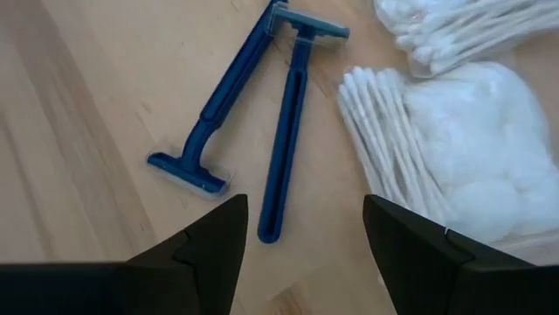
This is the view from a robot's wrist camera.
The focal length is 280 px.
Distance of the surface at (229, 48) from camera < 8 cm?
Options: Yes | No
No
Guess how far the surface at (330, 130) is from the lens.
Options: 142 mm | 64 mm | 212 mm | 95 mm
142 mm
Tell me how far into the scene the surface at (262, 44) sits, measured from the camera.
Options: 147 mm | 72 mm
147 mm
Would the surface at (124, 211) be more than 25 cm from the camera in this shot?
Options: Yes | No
No
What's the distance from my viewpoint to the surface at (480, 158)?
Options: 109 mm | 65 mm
109 mm
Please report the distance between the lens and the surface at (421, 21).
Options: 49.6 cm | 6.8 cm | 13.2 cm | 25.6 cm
13.2 cm
